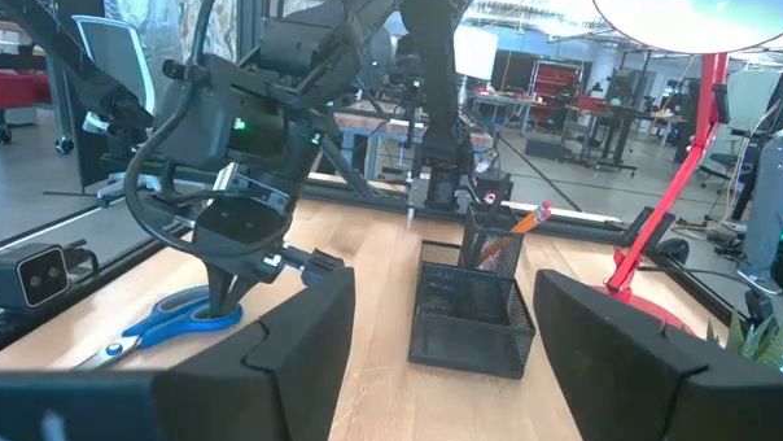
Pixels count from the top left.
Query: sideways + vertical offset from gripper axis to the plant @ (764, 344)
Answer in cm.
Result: Right by 22.2 cm; down by 11.2 cm
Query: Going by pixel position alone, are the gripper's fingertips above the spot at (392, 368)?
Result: Yes
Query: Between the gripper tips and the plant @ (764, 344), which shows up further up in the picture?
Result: The gripper tips
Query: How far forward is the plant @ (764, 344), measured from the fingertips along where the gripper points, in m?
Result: 0.129 m
